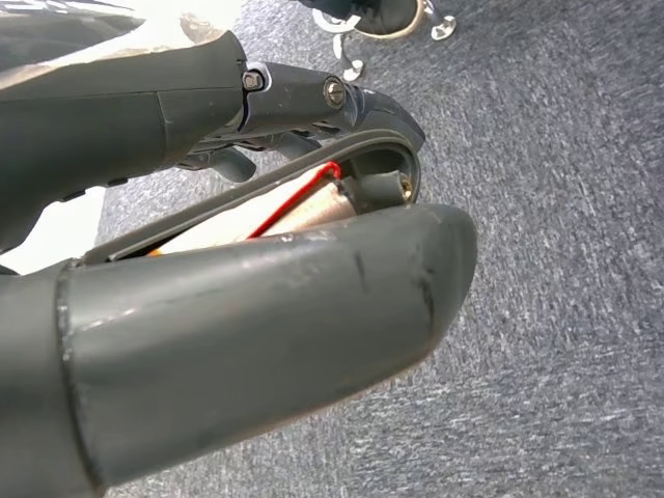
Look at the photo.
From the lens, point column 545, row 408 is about 551 mm away.
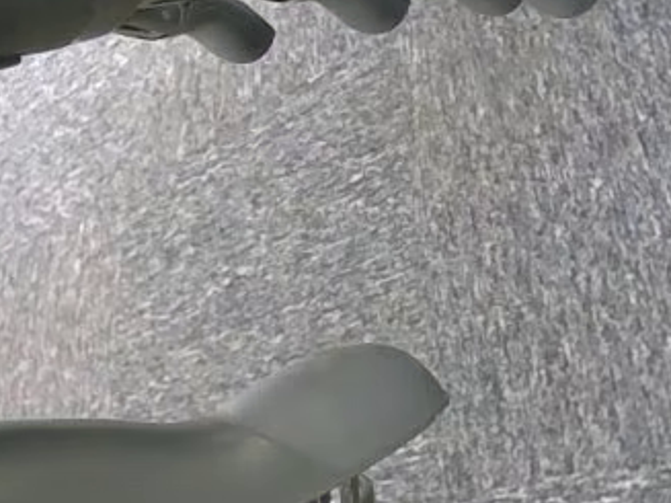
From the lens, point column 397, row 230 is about 810 mm away.
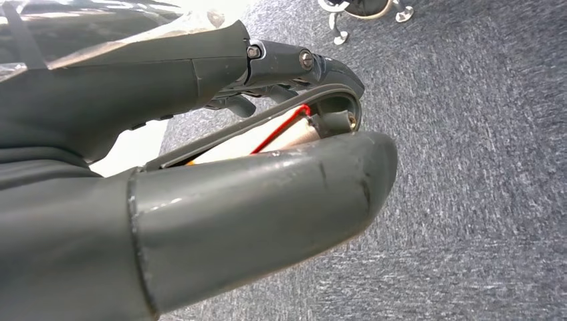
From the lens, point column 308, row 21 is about 1044 mm away.
